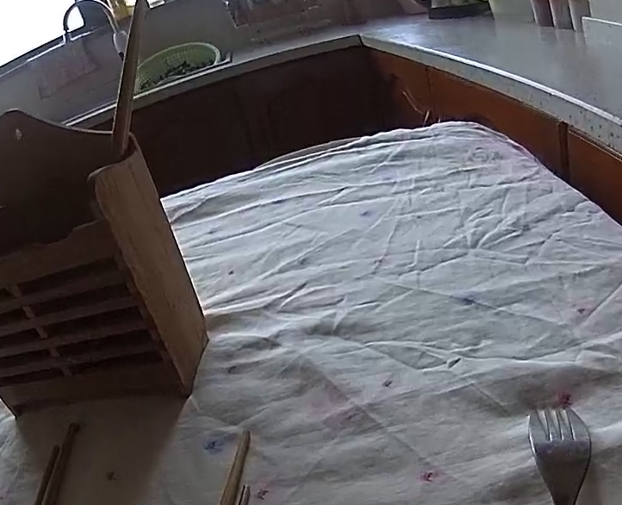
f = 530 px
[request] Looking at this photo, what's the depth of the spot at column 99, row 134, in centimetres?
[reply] Depth: 28.5 centimeters.
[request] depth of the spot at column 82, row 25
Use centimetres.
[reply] 180.9 centimeters from the camera.
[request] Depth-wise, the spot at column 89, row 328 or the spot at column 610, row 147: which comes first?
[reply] the spot at column 89, row 328
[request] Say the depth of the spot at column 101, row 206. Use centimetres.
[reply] Approximately 23.9 centimeters.
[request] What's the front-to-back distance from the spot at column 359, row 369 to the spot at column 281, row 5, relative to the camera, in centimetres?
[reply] Just about 132.8 centimeters.
